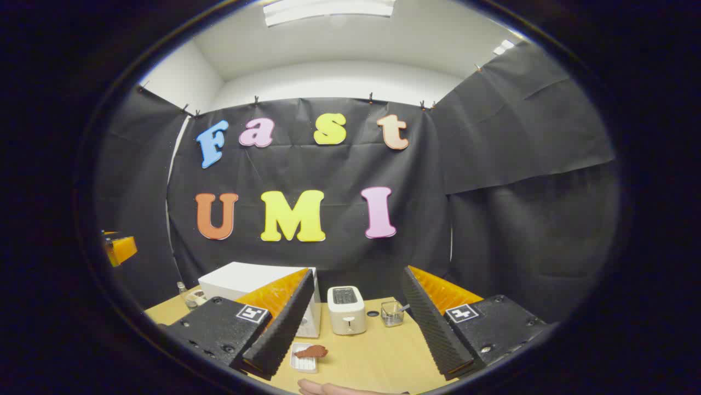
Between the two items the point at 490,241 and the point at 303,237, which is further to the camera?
the point at 303,237

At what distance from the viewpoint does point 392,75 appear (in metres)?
1.210

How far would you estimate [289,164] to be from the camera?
3.049 feet

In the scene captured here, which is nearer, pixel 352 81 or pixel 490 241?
pixel 490 241

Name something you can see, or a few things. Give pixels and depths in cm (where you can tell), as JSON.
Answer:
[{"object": "wooden bench", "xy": [372, 356]}, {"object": "white boxy microwave", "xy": [240, 278], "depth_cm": 50.8}, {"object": "white toaster", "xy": [345, 310], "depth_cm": 48.1}, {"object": "white tray", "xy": [306, 362]}, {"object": "small glass holder", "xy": [391, 313]}]

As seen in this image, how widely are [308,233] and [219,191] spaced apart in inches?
23.87

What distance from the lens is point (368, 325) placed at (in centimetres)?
55.6

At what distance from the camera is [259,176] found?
0.907m

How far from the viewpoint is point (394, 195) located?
0.953 metres

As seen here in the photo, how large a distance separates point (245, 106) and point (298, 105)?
384 mm

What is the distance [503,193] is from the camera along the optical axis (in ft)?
1.905

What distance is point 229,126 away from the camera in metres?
0.831

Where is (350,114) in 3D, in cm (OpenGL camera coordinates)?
(-1.5, 63.5, -101.1)

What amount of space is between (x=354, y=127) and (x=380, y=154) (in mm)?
261

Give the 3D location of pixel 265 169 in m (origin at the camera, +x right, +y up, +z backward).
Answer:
(-0.504, 0.209, -0.913)

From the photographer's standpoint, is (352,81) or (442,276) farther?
(352,81)

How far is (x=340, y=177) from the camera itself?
96.1 cm

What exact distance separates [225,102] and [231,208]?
1.177 m
